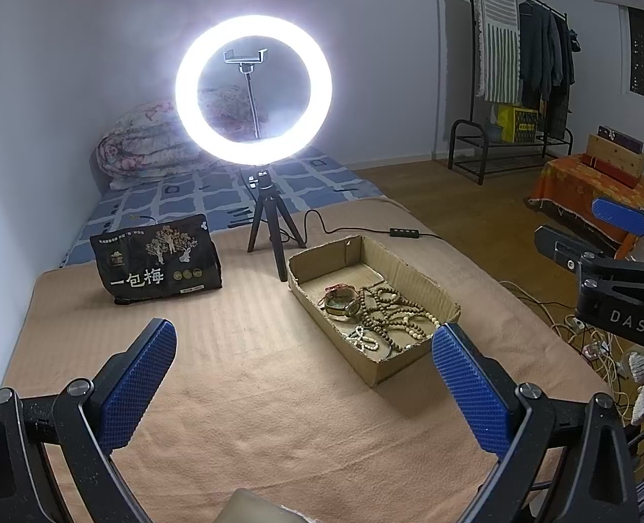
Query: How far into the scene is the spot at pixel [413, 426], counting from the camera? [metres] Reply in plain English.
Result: From where the picture was taken, the spot at pixel [413, 426] is about 0.34 metres away.
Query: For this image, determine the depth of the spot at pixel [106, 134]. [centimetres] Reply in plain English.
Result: The spot at pixel [106, 134] lies at roughly 93 centimetres from the camera.
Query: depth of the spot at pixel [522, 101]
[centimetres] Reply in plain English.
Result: The estimated depth of the spot at pixel [522, 101] from the camera is 180 centimetres.
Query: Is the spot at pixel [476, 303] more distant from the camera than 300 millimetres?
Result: yes
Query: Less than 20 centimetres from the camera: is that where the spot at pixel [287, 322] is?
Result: no
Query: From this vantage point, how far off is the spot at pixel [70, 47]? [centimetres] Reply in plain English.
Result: The camera sees the spot at pixel [70, 47] at a depth of 66 centimetres.
